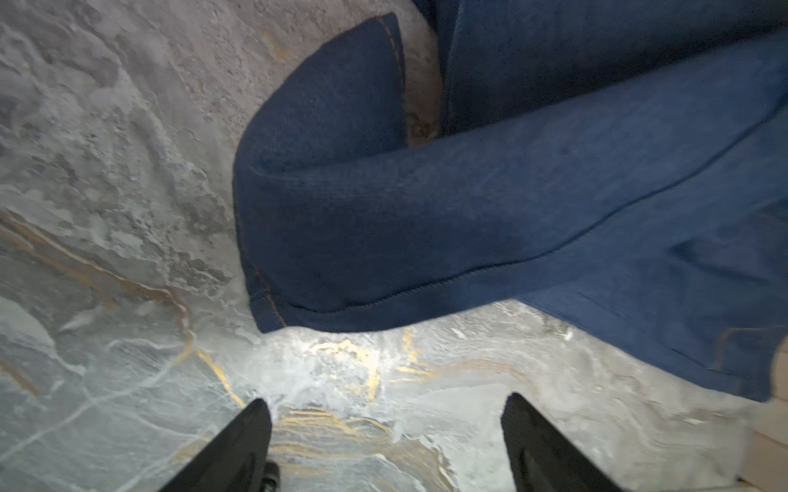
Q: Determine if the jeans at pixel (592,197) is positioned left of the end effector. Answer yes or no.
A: No.
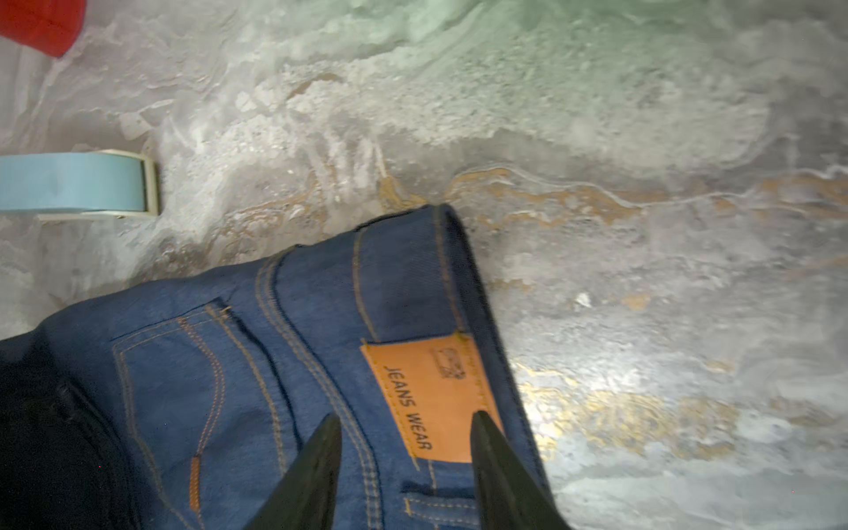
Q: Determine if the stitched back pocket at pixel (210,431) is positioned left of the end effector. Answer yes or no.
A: Yes.
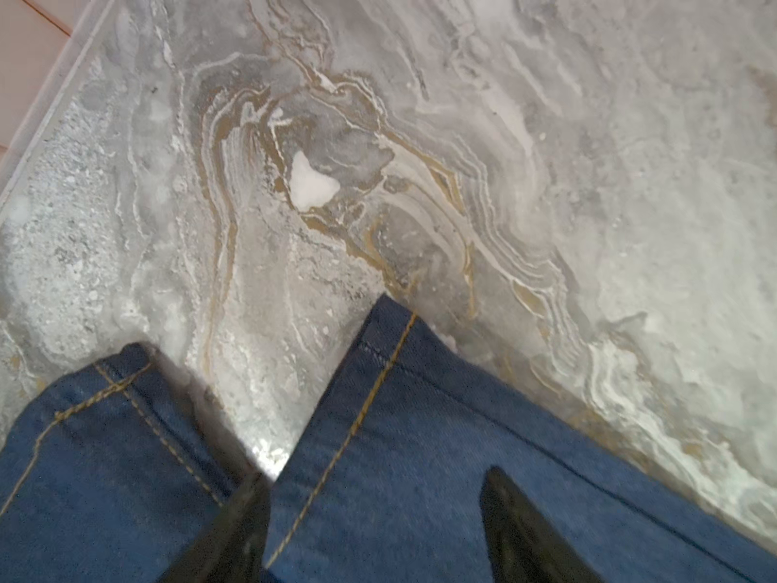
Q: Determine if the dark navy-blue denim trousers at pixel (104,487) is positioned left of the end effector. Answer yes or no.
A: Yes.
